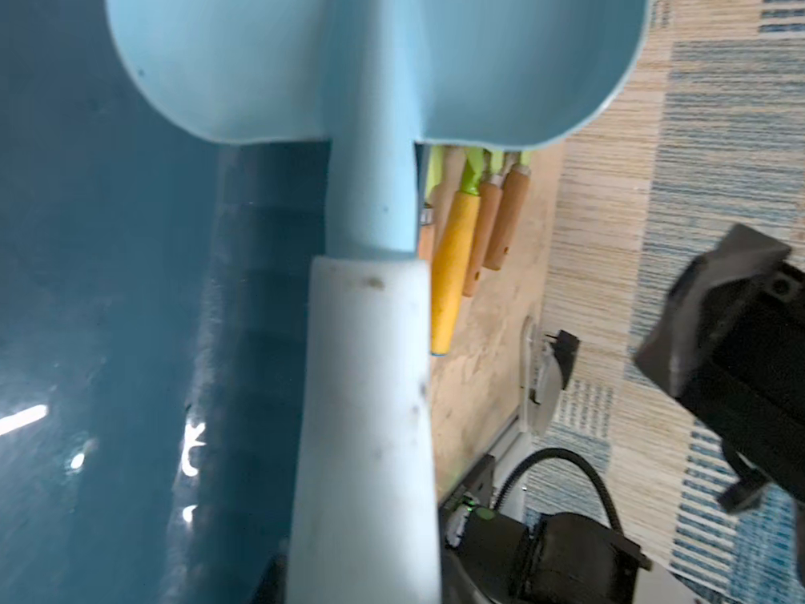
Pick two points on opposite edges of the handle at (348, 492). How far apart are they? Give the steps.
Actual size ≈ 1.8 cm
Edge pixels: (295, 492), (434, 492)
Size in pixels = 434 - 295 = 139 px
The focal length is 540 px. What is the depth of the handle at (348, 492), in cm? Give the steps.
Distance = focal length × actual size / size in pixels = 540 × 1.8 / 139 = 7.0 cm
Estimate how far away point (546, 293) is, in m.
0.734
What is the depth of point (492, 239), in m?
0.438
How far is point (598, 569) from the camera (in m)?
0.387
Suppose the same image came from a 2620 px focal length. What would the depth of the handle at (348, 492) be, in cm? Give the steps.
Distance = focal length × actual size / size in pixels = 2620 × 1.8 / 139 = 33.9 cm
